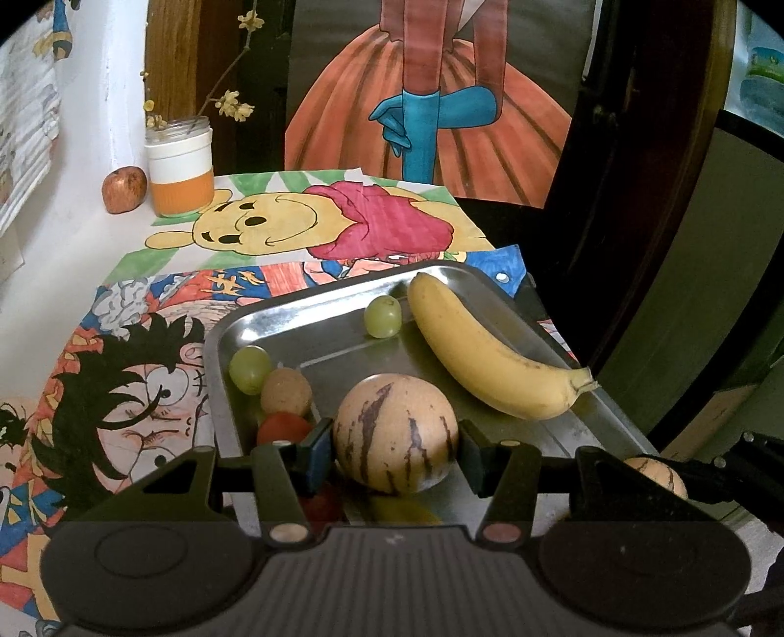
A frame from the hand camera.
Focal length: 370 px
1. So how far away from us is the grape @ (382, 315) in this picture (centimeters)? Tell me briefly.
Measured from the camera, the grape @ (382, 315) is 22.0 cm away.
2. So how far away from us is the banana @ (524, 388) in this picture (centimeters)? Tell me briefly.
Measured from the camera, the banana @ (524, 388) is 17.2 cm away.
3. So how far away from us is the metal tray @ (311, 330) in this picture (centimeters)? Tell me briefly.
Measured from the camera, the metal tray @ (311, 330) is 23.0 cm away.
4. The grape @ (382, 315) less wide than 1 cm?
no
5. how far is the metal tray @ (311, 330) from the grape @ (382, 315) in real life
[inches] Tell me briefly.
The vector from the grape @ (382, 315) to the metal tray @ (311, 330) has a length of 1.9 in.
